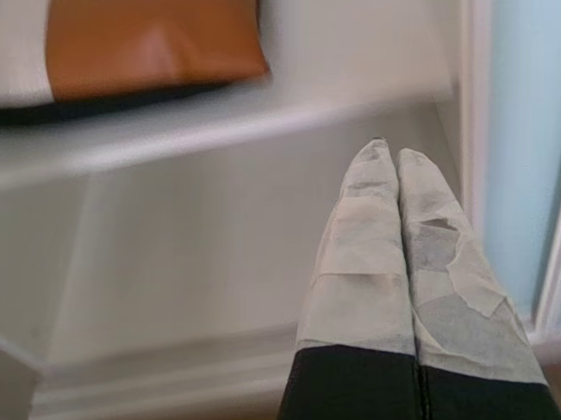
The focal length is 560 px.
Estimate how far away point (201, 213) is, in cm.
116.2
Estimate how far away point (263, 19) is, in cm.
69.6
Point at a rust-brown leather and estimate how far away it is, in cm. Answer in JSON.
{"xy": [152, 16], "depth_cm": 53.0}
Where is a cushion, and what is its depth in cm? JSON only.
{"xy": [90, 21], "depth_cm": 53.7}
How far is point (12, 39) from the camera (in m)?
0.54
